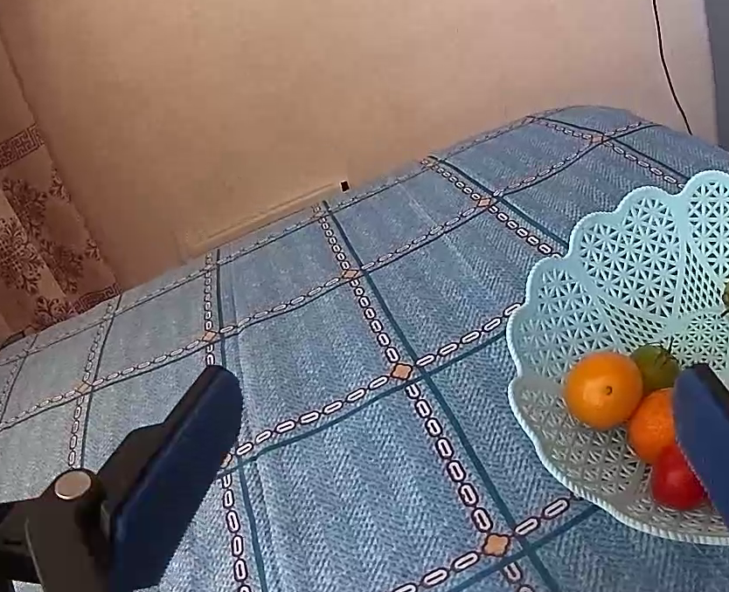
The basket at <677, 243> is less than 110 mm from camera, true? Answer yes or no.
no

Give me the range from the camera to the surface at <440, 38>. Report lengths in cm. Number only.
108.5

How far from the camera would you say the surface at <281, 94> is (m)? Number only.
1.082

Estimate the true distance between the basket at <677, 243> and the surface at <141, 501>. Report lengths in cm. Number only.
30.3

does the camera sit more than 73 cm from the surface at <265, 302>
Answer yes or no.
no

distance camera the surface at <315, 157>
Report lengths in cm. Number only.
117.0

